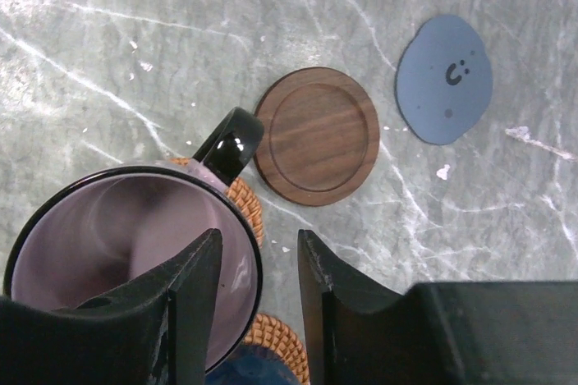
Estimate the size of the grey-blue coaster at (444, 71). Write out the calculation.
True size ≈ 8.7 cm
Edges: (412, 128), (477, 33)
Size in pixels = √((477 − 412)² + (128 − 33)²) = 115 px
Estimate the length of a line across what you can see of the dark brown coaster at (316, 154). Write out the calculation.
True size ≈ 8.9 cm
Edges: (316, 205), (318, 67)
Size in pixels = √((318 − 316)² + (205 − 67)²) = 138 px
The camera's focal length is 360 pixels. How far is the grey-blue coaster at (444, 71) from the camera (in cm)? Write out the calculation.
Distance from the camera = focal length × true size / size in pixels = 360 × 8.7 / 115 = 27.2 cm
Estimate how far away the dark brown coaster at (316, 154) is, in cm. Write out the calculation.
Distance from the camera = focal length × true size / size in pixels = 360 × 8.9 / 138 = 23.2 cm
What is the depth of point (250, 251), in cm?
14.2
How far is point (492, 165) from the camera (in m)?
0.284
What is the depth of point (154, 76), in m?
0.206
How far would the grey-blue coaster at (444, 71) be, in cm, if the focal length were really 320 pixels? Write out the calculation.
Distance from the camera = focal length × true size / size in pixels = 320 × 8.7 / 115 = 24.2 cm
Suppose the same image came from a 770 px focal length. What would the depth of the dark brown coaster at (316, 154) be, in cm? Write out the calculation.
Distance from the camera = focal length × true size / size in pixels = 770 × 8.9 / 138 = 49.7 cm
